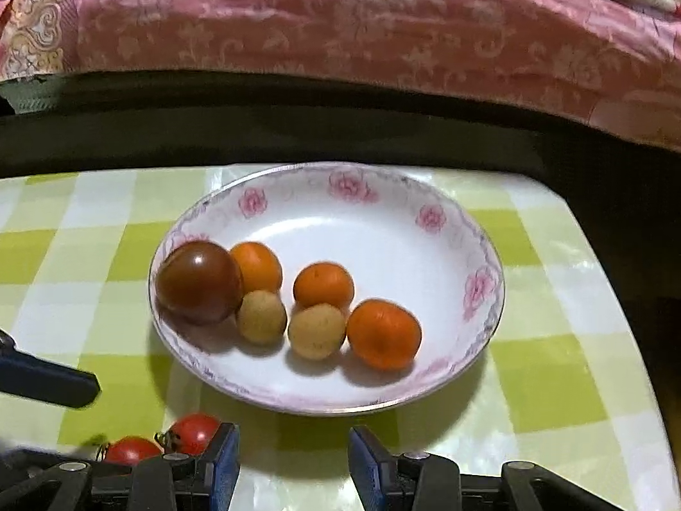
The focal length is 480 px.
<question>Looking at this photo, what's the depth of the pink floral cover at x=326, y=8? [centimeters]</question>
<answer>~27.7 centimeters</answer>
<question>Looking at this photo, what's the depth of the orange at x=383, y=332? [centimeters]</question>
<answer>~20.5 centimeters</answer>
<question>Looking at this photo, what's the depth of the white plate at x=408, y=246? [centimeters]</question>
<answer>~27.6 centimeters</answer>
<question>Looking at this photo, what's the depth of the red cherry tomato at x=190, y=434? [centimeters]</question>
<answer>~18.0 centimeters</answer>
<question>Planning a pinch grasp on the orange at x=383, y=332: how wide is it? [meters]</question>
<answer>~0.034 meters</answer>
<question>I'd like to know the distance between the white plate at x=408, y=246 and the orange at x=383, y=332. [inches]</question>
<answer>~3.6 inches</answer>
